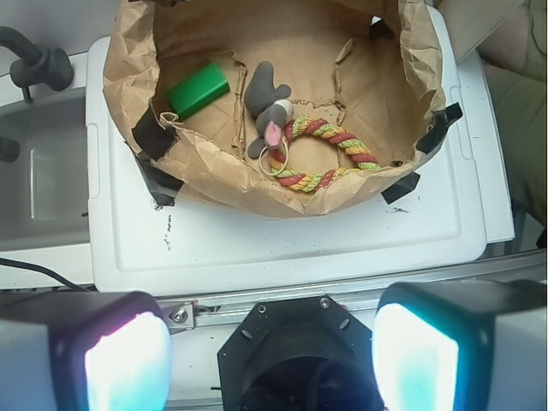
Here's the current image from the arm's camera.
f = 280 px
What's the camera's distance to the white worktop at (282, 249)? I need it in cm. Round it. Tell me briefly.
Its depth is about 29 cm.
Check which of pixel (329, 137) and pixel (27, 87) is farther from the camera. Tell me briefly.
Pixel (27, 87), I'd say.
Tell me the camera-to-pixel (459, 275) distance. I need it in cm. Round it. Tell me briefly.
28 cm.
